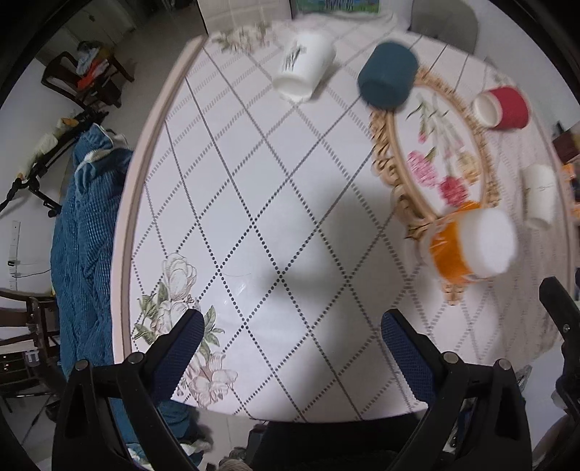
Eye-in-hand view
The z-distance from the camera to the spot at <406, 115> is 24 cm.
The range from the camera to the spot at <365, 105> is 25 cm.
The distance from the camera to the spot at <443, 142> comes out to 23 cm.
The photo places the spot at <224, 316> at a depth of 23 cm.
From the lens, the spot at <253, 260> is about 24 cm away.
